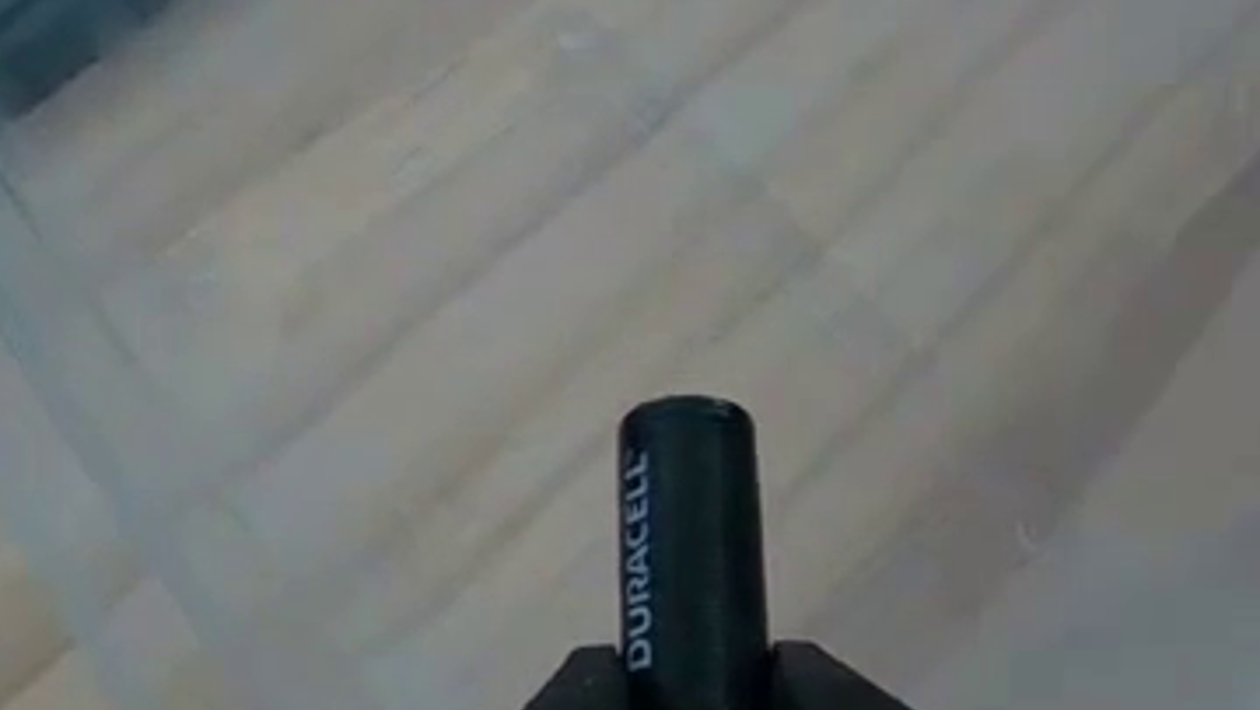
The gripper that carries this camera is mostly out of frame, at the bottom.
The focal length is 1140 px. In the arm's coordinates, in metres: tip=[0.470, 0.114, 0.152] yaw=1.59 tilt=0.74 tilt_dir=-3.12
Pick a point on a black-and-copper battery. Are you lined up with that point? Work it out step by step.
Black-and-copper battery: at (691, 624)
Going straight down, the gripper lands at: (672, 704)
Gap right in the picture ≈ 0.001 m
Gap up in the picture ≈ 0.005 m
Picture right, in the arm's axes = (cos(yaw), sin(yaw)) = (cos(1.59), sin(1.59)) = (-0.019, 1.000)
Picture up, in the arm's axes = (-sin(yaw), cos(yaw)) = (-1.000, -0.019)
Move = gap right × picture right + gap up × picture up = 0.001 × (-0.019, 1.000) + 0.005 × (-1.000, -0.019) = (-0.005, 0.001) m
Goal = tip + move = (0.470, 0.114) + (-0.005, 0.001) = (0.465, 0.115) m
Length of the move = √((-0.005)² + 0.001²) = 0.005 m
Lined up (within 0.02 m)? 0.005 < 0.02, so yes
